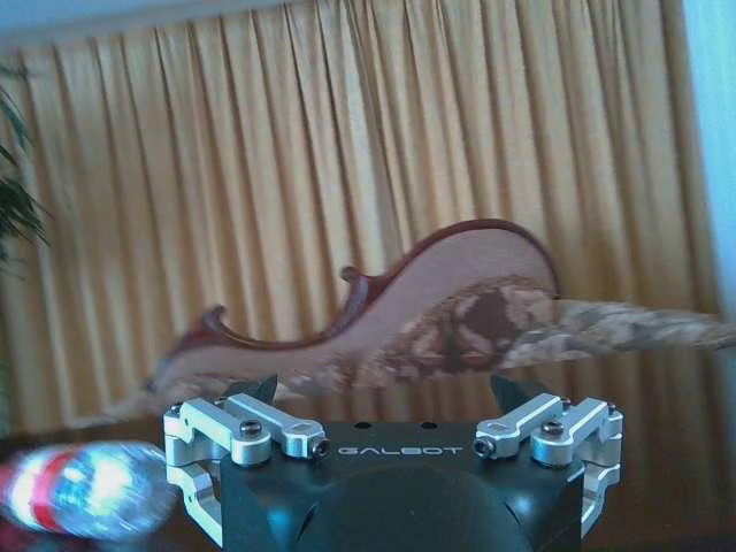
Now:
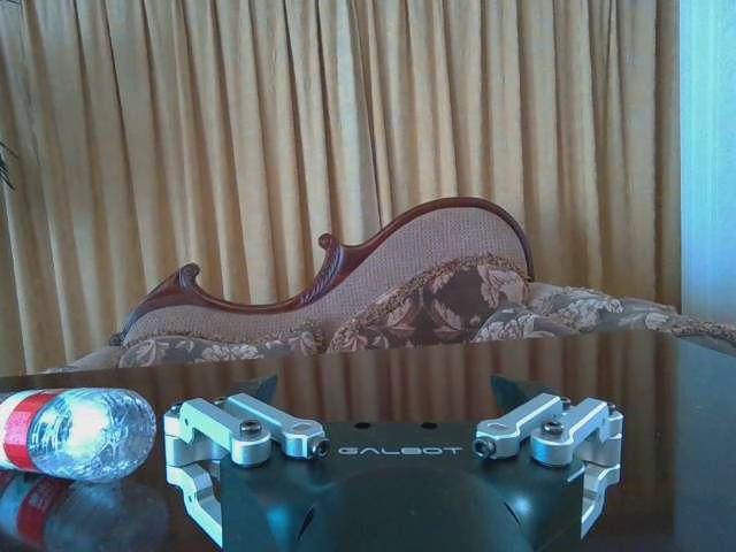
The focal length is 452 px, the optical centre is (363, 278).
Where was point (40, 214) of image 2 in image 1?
[75, 268]
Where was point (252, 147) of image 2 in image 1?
[270, 188]
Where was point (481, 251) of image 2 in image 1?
[504, 272]
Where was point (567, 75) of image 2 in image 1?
[576, 90]
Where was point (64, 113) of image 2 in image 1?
[94, 171]
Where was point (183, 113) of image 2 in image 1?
[203, 161]
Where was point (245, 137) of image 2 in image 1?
[263, 178]
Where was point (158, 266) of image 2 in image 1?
[186, 310]
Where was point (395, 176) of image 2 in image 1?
[412, 204]
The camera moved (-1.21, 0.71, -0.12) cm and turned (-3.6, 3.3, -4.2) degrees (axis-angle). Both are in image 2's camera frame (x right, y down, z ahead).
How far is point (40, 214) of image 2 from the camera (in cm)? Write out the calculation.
In image 1: (75, 268)
Lens distortion: small
Without the rotation = (75, 268) rotated by (3.6, -3.3, 4.2) degrees = (38, 216)
Disparity in x = 38 - 40 = -2 px, too small to triangulate
Depth ≈ 222.7 cm
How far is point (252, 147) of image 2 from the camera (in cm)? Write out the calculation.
In image 1: (270, 188)
Lens distortion: small
Without the rotation = (270, 188) rotated by (3.6, -3.3, 4.2) degrees = (249, 149)
Disparity in x = 249 - 252 = -3 px, too small to triangulate
Depth ≈ 221.3 cm
